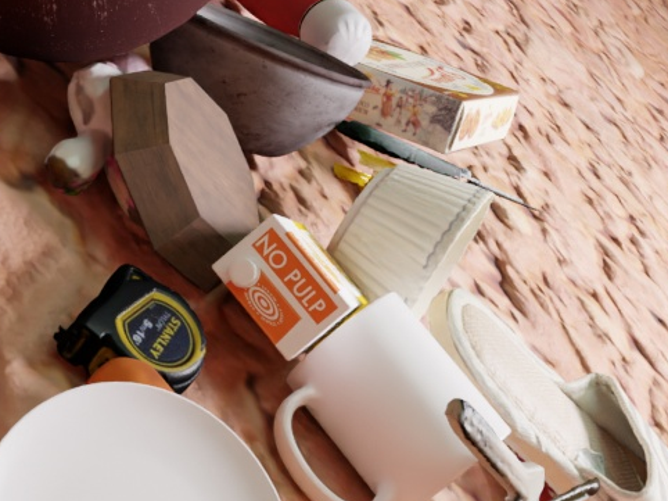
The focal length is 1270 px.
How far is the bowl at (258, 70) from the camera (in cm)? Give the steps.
Edge pixels: (192, 15), (324, 134)
Real span ~ 11.0 cm
Span in the image = sqrt((324 - 192)**2 + (134 - 15)**2) = 178 px
Depth = focal length * real span / span in the image = 1270 * 11.0 / 178 = 78.5 cm
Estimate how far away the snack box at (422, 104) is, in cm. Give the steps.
Edge pixels: (357, 65), (512, 124)
Real span ~ 12.5 cm
Span in the image = sqrt((512 - 357)**2 + (124 - 65)**2) = 166 px
Depth = focal length * real span / span in the image = 1270 * 12.5 / 166 = 95.6 cm
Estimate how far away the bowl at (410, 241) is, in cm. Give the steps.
Edge pixels: (444, 175), (368, 299)
Real span ~ 8.6 cm
Span in the image = sqrt((444 - 368)**2 + (299 - 175)**2) = 145 px
Depth = focal length * real span / span in the image = 1270 * 8.6 / 145 = 75.3 cm
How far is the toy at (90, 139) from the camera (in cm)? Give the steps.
Edge pixels: (135, 54), (125, 213)
Real span ~ 8.8 cm
Span in the image = sqrt((135 - 125)**2 + (213 - 54)**2) = 159 px
Depth = focal length * real span / span in the image = 1270 * 8.8 / 159 = 70.3 cm
